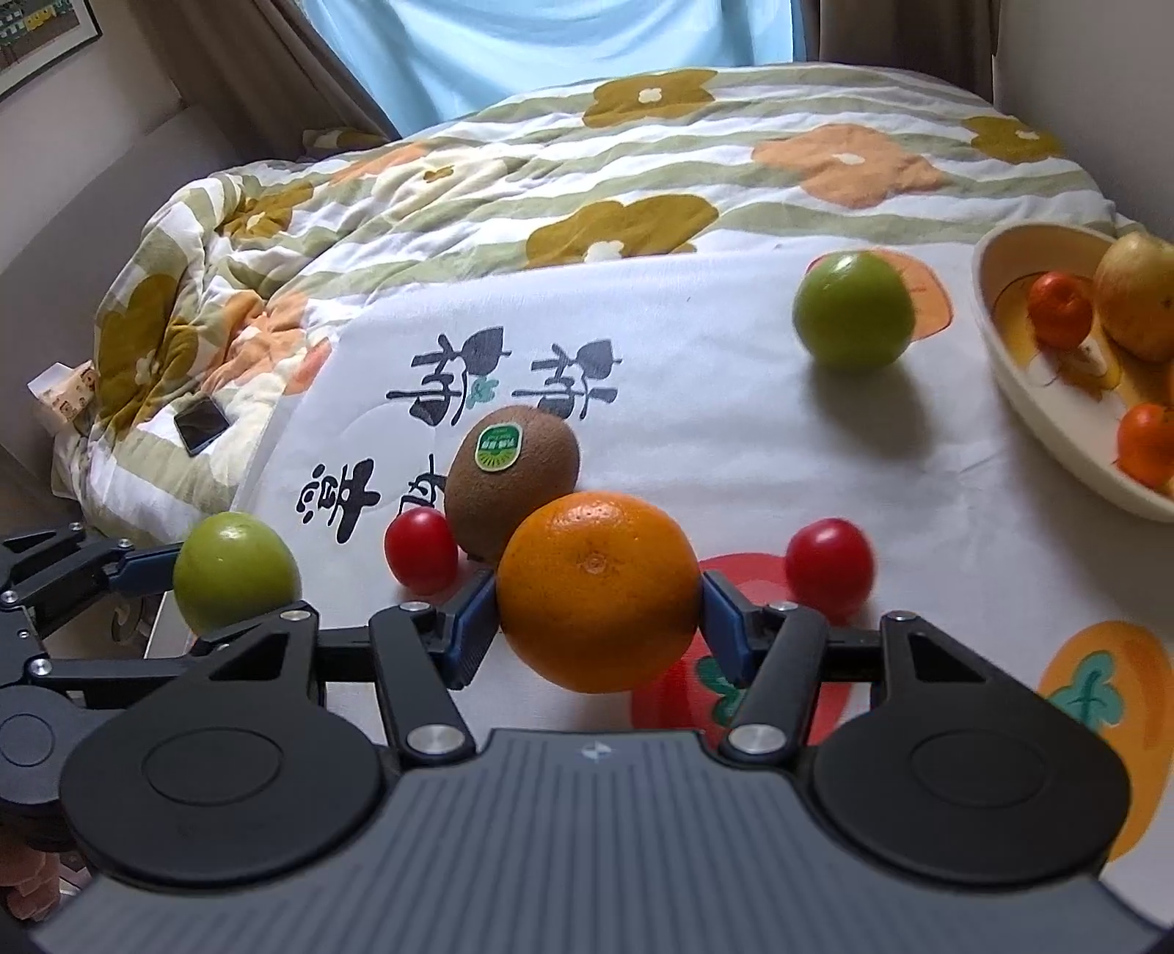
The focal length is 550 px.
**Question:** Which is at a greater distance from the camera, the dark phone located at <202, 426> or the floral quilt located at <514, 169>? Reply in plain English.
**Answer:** The floral quilt, I'd say.

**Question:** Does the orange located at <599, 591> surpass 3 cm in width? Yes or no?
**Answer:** Yes

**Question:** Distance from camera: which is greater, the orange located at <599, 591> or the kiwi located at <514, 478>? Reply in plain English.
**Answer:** The kiwi is further away.

